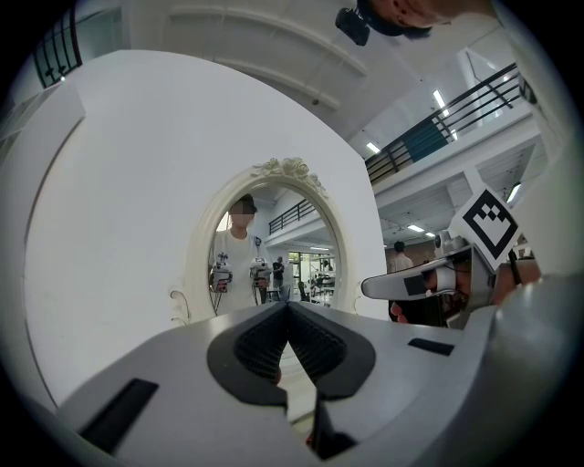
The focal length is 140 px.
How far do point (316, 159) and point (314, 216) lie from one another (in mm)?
290

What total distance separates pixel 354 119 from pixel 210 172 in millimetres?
5032

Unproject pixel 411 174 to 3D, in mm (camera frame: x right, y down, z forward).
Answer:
(2210, -1061, 1928)

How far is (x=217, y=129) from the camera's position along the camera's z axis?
37.6cm

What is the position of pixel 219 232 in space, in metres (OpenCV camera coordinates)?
(-0.177, -0.001, 0.319)

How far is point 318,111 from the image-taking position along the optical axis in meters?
3.47

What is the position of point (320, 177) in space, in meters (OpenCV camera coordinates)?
(0.127, -0.237, 0.560)

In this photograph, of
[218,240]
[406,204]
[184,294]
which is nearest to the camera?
[184,294]

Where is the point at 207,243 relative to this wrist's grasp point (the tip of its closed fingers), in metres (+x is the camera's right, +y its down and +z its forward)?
(-0.199, -0.029, 0.177)

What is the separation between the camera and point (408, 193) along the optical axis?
2064mm

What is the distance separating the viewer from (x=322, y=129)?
0.78 meters

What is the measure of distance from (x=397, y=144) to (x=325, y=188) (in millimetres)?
3395

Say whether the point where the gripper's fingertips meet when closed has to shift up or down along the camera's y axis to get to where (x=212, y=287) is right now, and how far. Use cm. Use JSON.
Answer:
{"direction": "down", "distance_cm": 7.9}

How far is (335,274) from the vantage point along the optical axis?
1.632 ft

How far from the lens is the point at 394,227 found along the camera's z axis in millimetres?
4083

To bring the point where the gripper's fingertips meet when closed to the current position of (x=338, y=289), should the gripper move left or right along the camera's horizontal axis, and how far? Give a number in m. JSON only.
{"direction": "right", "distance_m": 0.169}

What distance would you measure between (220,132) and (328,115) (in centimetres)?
486.4

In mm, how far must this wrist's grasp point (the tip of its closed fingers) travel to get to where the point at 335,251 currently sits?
442

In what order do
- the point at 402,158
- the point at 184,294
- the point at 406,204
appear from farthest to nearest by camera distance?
the point at 406,204, the point at 402,158, the point at 184,294

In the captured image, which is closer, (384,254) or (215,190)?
(215,190)

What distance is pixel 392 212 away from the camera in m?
3.28

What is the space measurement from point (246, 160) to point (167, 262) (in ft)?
1.19

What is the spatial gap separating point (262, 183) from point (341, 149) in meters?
0.71

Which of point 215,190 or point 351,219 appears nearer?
point 215,190

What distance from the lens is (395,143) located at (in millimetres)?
2370

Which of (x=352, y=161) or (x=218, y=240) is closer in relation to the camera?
(x=218, y=240)

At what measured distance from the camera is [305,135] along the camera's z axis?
62.1 cm
